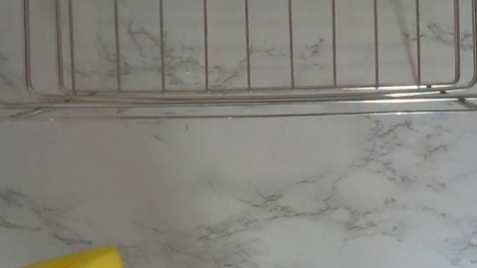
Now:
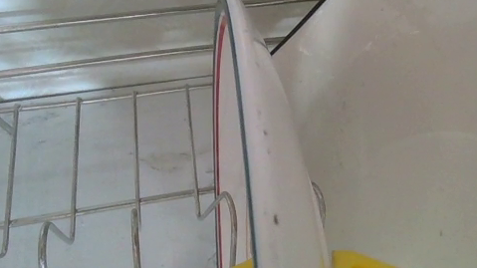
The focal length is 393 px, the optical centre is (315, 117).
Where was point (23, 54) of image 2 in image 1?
out of view
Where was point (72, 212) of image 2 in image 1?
out of view
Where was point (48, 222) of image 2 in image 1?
out of view
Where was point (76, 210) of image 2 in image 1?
out of view
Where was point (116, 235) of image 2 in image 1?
out of view
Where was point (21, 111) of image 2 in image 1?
out of view
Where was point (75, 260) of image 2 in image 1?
out of view
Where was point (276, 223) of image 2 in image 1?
moved
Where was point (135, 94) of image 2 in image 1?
out of view
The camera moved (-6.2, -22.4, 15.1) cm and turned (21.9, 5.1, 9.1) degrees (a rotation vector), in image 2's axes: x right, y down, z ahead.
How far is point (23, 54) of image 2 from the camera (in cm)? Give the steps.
Match in image 1: out of view, so can't triangulate
Estimated depth ≈ 19.2 cm
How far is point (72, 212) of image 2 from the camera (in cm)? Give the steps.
Match in image 1: out of view, so can't triangulate
Estimated depth ≈ 21.6 cm
